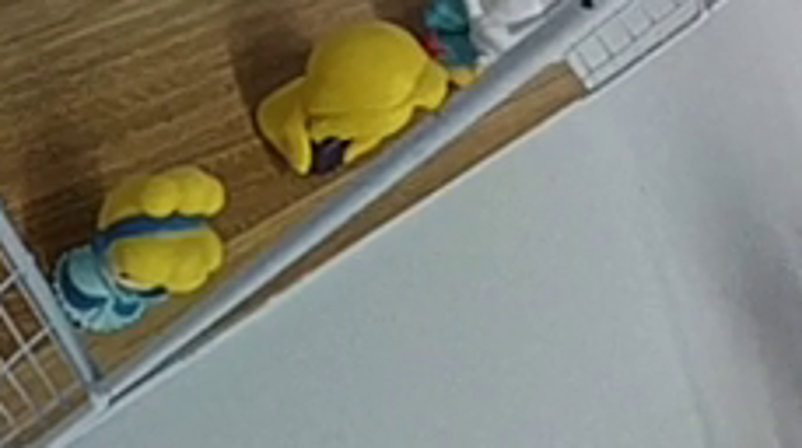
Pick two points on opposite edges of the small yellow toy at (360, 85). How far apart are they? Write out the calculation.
Physical size ≈ 5.6 cm
Edges: (274, 145), (421, 44)
Size in the image = sqrt((421 - 274)^2 + (145 - 44)^2) = 178 px
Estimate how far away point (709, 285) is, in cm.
47.9
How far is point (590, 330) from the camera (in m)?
0.431
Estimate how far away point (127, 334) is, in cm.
32.4
